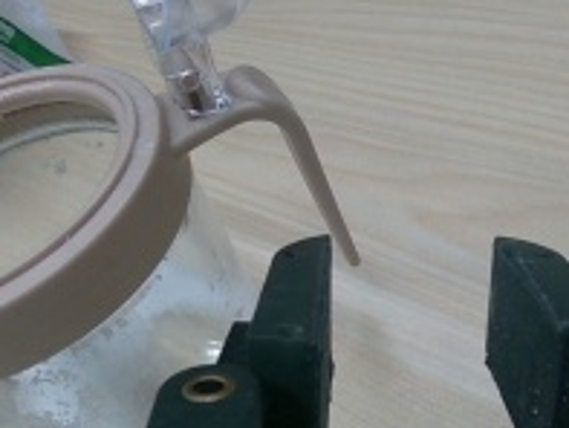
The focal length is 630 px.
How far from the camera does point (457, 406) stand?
0.167 m

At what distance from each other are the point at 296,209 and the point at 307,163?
0.083m

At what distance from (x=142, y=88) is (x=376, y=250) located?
0.336ft

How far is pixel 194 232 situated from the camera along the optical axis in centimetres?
14.1

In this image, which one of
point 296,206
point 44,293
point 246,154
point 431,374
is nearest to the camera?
point 44,293

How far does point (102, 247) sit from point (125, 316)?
0.68 inches

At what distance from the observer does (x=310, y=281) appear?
0.090 metres

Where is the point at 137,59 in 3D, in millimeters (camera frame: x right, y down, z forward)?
(-78, -83, 354)

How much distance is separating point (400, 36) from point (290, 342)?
10.04 inches

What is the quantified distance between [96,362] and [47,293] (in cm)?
2.2

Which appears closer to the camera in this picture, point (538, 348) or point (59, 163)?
point (538, 348)

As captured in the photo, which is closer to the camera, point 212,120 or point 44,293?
point 44,293

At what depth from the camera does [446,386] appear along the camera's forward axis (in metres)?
0.172

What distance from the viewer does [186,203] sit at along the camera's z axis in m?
0.136

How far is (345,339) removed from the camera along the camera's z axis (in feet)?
0.631

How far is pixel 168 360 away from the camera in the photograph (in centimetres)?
13.8

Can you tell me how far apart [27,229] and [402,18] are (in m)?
0.213

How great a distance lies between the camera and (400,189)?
231 millimetres

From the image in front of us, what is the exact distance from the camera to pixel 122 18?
39.2cm

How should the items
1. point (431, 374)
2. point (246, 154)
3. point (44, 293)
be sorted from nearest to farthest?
point (44, 293), point (431, 374), point (246, 154)

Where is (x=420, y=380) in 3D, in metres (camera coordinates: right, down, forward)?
(0.039, 0.048, 0.176)

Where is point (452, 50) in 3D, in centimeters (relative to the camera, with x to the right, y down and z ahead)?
(7.6, -7.4, 28.2)

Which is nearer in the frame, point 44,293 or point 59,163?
point 44,293
